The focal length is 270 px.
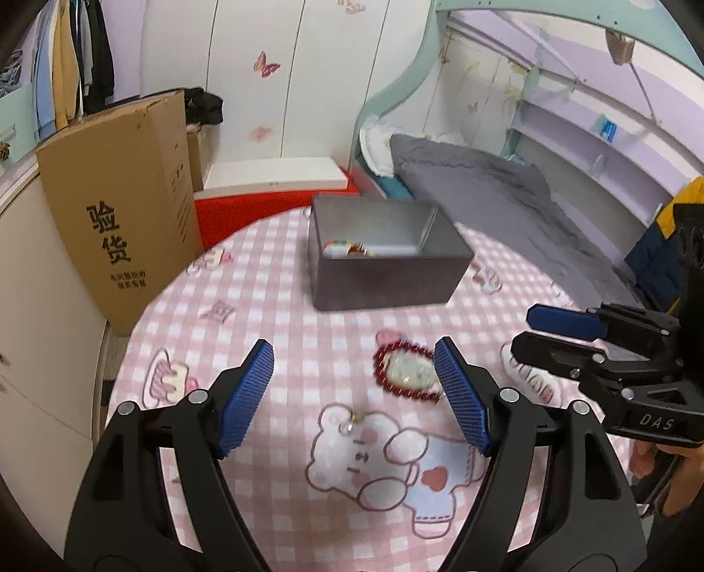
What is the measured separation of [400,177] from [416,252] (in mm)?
919

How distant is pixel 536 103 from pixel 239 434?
212.3cm

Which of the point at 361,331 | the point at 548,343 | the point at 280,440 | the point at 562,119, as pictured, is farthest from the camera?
the point at 562,119

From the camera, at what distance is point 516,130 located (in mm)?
1497

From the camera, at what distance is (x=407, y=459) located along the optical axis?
155 mm

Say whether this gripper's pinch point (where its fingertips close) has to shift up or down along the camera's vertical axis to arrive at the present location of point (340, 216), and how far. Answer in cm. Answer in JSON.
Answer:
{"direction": "up", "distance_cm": 9.2}

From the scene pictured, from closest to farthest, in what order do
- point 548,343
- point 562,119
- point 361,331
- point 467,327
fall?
point 548,343 < point 361,331 < point 467,327 < point 562,119

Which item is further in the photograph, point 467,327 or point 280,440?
point 467,327

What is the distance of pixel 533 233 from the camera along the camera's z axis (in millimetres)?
885

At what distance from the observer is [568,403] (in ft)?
0.635

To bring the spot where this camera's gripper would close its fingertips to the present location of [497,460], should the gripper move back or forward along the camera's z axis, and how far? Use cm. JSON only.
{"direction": "back", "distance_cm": 8.4}

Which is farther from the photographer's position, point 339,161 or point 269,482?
point 339,161

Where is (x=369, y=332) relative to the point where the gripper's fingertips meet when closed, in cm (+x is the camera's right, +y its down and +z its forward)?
(1.4, 1.9, 10.3)

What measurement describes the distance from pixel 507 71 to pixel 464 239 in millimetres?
1803

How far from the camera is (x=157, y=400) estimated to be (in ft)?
0.483

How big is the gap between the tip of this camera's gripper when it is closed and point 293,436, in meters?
0.092

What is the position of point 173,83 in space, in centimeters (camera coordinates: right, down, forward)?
(-82.1, -85.1, 80.4)

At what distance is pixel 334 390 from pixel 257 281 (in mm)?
129

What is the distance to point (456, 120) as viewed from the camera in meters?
1.396

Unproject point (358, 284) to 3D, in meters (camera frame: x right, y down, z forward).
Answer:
(0.004, 0.011, 0.224)

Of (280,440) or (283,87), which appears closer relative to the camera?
(280,440)

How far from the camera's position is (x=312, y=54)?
3.130ft

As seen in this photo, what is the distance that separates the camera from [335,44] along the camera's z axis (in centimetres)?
94.2

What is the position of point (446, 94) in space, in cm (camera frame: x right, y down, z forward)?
(53.6, -102.0, 126.4)

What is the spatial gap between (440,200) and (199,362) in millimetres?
938

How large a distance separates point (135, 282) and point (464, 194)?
1.257 metres

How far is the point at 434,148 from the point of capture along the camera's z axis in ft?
3.873
